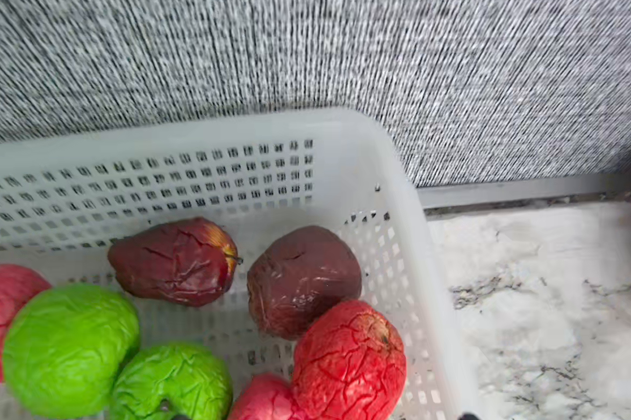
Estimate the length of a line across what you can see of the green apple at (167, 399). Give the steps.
True size ≈ 6.5 cm
Edges: (111, 401), (232, 397)
Size in the image = √((232 − 111)² + (401 − 397)²) = 121 px
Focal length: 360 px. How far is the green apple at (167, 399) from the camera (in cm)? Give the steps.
Distance = focal length × true size ÷ size in the image = 360 × 6.5 ÷ 121 = 19.3 cm
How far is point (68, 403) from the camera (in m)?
0.20
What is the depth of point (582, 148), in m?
0.36
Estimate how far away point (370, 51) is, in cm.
23.1
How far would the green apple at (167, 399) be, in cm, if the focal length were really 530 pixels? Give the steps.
Distance = focal length × true size ÷ size in the image = 530 × 6.5 ÷ 121 = 28.5 cm
